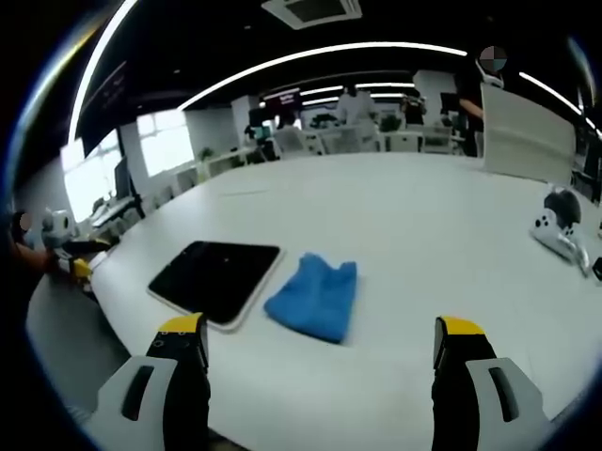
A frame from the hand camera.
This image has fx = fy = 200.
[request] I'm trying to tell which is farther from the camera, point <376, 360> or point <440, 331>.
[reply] Point <376, 360>
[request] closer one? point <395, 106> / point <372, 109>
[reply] Point <372, 109>
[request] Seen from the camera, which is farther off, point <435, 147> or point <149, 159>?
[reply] Point <149, 159>
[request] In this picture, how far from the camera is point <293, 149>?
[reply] Approximately 2.16 m
